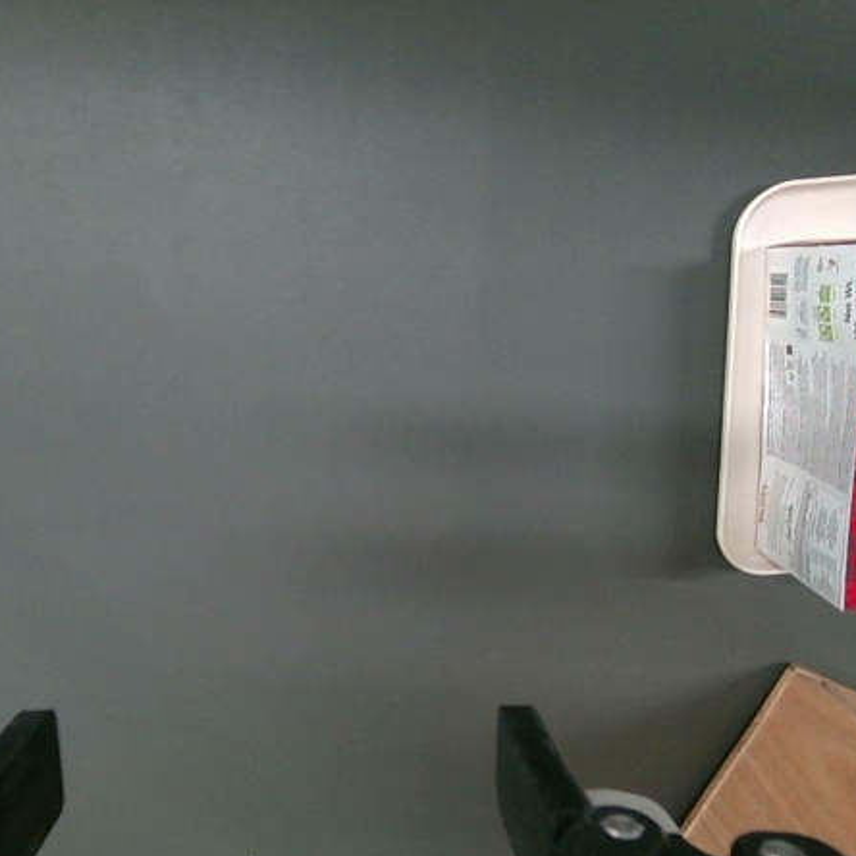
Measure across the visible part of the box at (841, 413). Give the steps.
Real span ≈ 21.1 cm
Endpoints: (830, 599), (853, 243)
Span in pixels = sqrt((853 - 830)^2 + (599 - 243)^2) = 357 px
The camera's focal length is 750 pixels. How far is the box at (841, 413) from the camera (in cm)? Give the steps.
Distance = focal length * real span / span in pixels = 750 * 21.1 / 357 = 44.3 cm
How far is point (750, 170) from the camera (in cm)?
46.9
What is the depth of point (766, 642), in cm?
55.4
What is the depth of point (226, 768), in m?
0.598
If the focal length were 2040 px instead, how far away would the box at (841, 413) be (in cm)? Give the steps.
Distance = focal length * real span / span in pixels = 2040 * 21.1 / 357 = 120.6 cm
